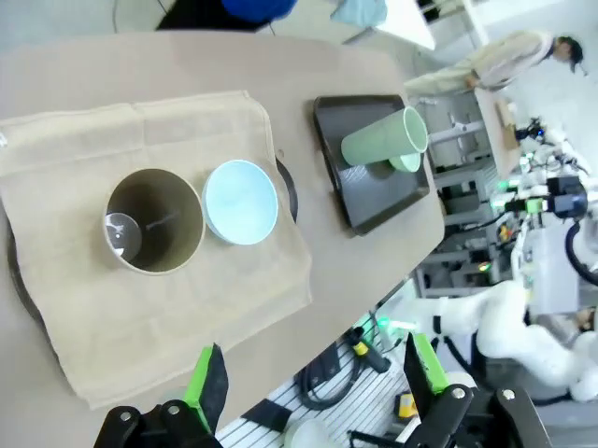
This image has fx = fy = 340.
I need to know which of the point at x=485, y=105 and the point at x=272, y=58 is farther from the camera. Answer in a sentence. Out of the point at x=485, y=105 and the point at x=272, y=58, the one further from the camera is the point at x=485, y=105.
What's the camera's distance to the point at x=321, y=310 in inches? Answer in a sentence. The range from the camera to the point at x=321, y=310 is 24 in.
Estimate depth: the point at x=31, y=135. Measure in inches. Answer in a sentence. The camera depth at the point at x=31, y=135 is 12 in.
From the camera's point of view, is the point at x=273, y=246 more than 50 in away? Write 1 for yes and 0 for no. 0
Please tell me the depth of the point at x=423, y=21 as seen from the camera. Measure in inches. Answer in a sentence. The point at x=423, y=21 sits 51 in from the camera.
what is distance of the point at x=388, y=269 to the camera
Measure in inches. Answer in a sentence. The distance from the camera to the point at x=388, y=269 is 30 in.
